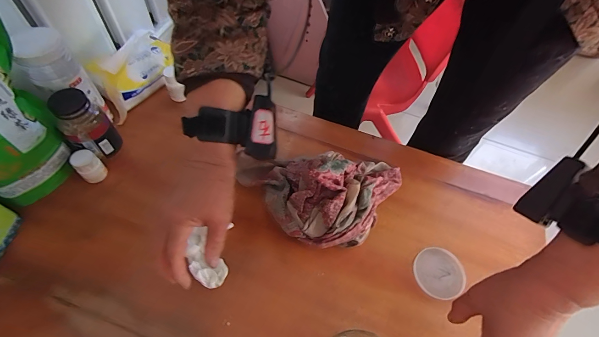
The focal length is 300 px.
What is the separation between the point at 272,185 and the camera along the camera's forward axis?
46.9 centimetres

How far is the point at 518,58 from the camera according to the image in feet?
1.456

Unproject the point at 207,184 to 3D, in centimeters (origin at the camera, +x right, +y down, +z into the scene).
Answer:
(-9.8, 1.7, 32.0)

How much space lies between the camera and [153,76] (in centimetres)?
55.6

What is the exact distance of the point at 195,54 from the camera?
30.5 centimetres

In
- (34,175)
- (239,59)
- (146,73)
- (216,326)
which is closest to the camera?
(239,59)

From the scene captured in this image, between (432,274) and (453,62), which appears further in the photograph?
(453,62)

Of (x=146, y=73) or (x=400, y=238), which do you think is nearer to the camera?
(x=400, y=238)

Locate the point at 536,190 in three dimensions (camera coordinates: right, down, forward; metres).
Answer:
(0.236, 0.022, 0.306)

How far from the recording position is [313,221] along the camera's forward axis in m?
0.413

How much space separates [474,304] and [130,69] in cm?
59.2

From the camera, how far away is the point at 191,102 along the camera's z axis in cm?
33.3

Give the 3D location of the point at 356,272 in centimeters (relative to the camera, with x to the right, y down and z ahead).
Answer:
(8.2, 14.8, 43.5)

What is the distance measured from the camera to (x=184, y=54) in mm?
311

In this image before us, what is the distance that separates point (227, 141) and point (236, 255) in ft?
0.591

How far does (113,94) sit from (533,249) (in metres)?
0.734

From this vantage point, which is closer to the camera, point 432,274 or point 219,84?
point 219,84

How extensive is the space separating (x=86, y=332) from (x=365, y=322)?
13.84 inches

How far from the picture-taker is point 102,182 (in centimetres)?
47.2

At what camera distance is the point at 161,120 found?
1.798 ft

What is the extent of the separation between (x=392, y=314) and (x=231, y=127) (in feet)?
1.052

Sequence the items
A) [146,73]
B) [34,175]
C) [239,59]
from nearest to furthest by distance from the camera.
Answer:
[239,59] < [34,175] < [146,73]

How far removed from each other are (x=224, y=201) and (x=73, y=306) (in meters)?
0.253
